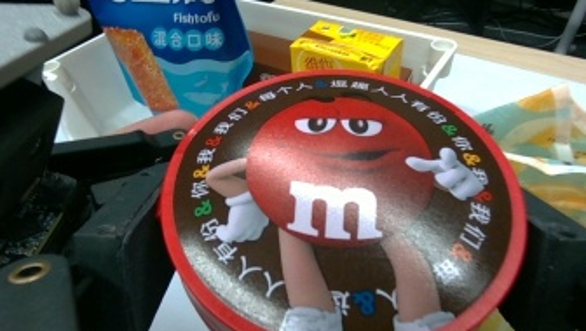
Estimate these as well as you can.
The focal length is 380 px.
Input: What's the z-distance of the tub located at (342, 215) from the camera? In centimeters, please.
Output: 5.6 centimetres
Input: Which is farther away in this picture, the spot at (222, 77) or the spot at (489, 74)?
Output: the spot at (489, 74)
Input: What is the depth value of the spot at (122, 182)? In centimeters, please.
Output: 13.1 centimetres
